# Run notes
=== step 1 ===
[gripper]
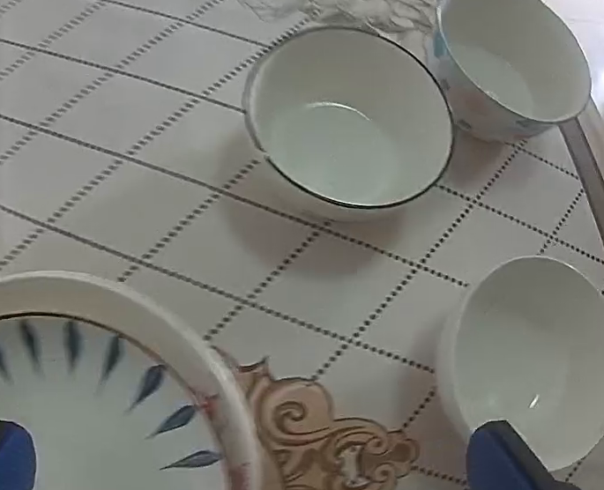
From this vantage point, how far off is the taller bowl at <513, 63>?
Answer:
about 37.9 cm
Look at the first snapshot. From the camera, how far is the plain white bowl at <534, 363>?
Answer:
about 32.2 cm
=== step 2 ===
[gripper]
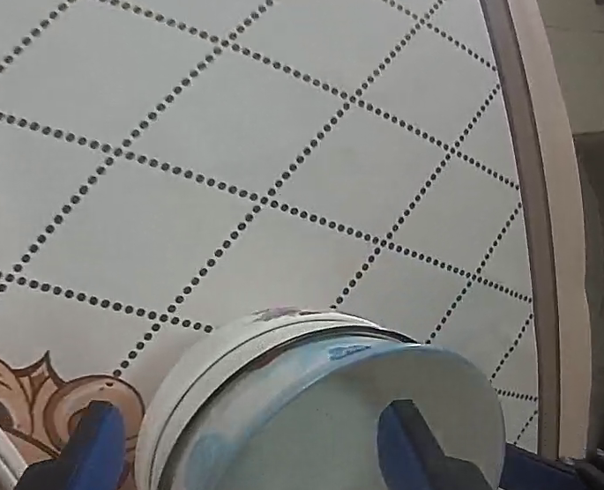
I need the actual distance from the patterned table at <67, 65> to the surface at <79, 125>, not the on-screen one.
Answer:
about 2.4 cm
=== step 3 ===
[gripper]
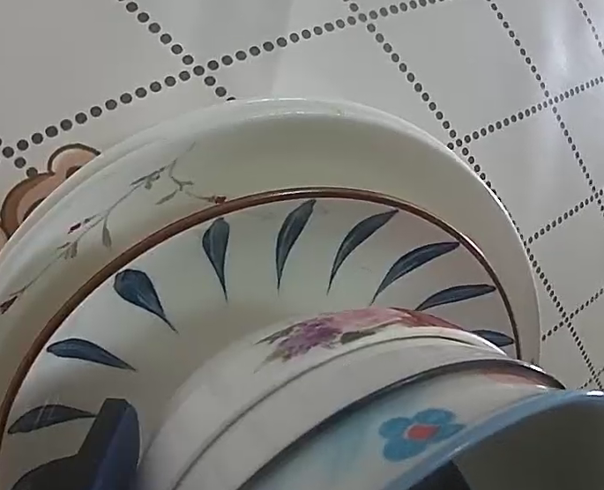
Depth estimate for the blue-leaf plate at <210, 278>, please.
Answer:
about 14.9 cm
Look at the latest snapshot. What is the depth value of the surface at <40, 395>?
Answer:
about 12.1 cm
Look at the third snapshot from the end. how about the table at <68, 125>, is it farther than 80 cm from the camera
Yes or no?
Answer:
no
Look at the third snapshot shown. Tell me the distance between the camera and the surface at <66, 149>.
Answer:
about 15.1 cm
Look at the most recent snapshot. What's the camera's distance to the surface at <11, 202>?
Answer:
about 14.6 cm
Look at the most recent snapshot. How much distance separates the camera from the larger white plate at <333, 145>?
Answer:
about 13.8 cm
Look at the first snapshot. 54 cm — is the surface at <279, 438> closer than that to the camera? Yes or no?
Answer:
yes
